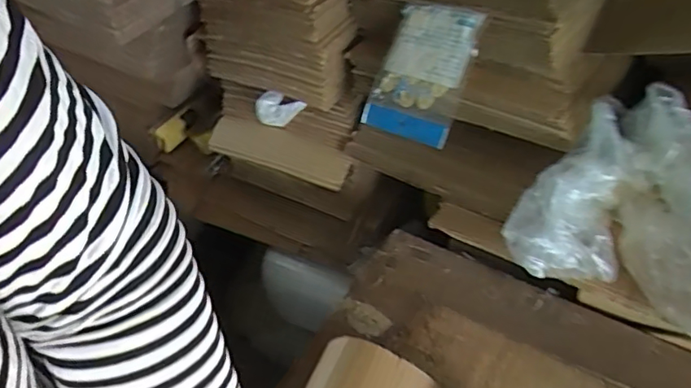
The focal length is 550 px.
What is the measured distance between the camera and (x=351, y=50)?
860mm

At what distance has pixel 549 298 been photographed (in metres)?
0.687

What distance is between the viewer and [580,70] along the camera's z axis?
2.258 feet

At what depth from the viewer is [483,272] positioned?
715mm

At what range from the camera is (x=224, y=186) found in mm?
1066

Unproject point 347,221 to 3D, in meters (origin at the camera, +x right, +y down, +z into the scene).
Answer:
(0.003, 0.047, 0.931)

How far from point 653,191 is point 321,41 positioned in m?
0.493

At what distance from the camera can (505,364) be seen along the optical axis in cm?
62.5

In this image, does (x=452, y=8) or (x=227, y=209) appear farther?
(x=227, y=209)

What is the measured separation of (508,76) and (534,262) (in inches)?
10.18

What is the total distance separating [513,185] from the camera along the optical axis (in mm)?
724

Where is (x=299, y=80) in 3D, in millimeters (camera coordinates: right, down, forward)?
(-73, -179, 880)

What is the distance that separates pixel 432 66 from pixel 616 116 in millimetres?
242

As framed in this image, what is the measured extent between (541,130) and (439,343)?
0.296 metres

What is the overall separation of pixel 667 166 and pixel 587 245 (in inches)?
5.03

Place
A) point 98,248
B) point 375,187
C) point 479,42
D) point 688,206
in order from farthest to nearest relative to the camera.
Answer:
point 375,187
point 479,42
point 688,206
point 98,248

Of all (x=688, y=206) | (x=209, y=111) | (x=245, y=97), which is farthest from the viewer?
(x=209, y=111)

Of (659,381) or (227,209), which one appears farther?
(227,209)

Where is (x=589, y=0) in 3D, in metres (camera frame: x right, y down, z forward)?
(0.295, -0.233, 0.677)

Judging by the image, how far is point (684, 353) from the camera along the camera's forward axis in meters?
0.626

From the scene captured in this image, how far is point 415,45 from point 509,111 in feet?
0.539

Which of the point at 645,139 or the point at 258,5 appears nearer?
the point at 645,139

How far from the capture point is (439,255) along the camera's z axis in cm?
74.3
